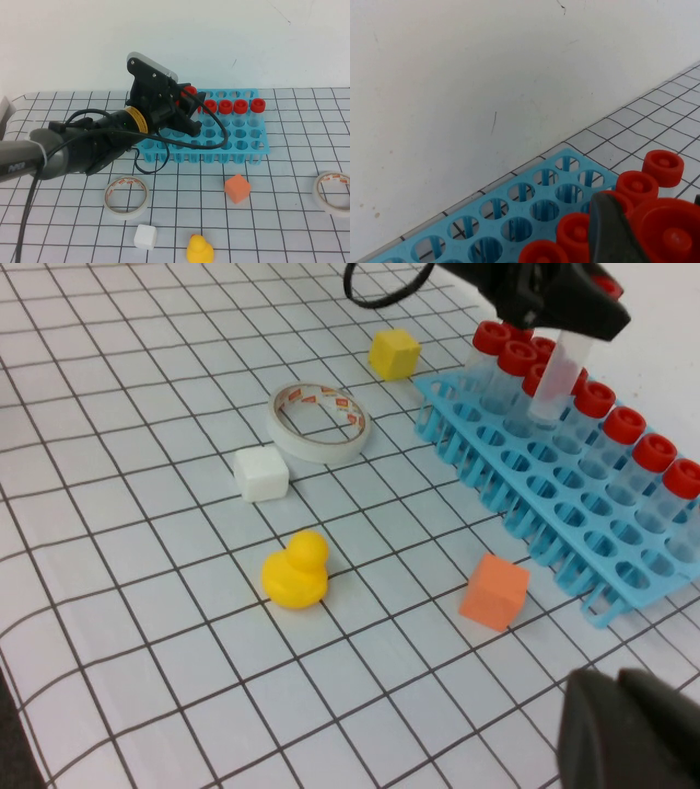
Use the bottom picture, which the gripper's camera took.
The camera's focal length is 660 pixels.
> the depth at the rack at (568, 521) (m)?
About 0.534m
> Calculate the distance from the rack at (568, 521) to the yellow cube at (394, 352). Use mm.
About 248mm
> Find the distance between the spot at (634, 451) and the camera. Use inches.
About 20.8in
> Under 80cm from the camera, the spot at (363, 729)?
Yes
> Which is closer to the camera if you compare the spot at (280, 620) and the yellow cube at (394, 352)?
The spot at (280, 620)
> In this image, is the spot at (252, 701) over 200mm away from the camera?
Yes
